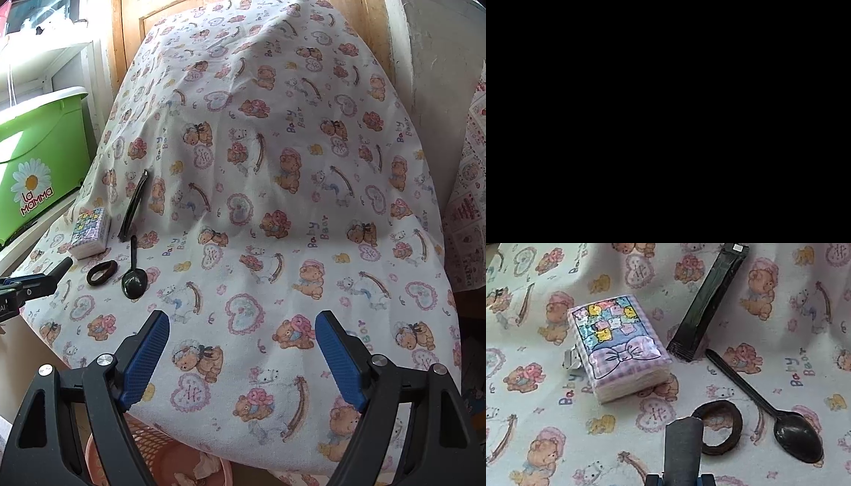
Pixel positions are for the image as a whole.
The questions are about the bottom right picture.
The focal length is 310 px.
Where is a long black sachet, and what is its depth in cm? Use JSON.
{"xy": [709, 306], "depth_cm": 22.3}
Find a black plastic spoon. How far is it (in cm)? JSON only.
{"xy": [778, 415], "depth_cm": 19.6}
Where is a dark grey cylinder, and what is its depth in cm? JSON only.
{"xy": [681, 465], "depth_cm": 12.6}
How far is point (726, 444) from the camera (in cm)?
18.0
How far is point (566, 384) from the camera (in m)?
0.216
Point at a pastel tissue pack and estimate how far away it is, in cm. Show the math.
Location: (620, 348)
Endpoints: (580, 359), (655, 332)
Size in the image = √((655 - 580)² + (359 - 332)²) = 80 px
Physical size ≈ 5.3 cm
Distance = focal length · physical size / size in the image = 310 · 5.3 / 80 = 20.5 cm
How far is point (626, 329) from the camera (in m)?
0.203
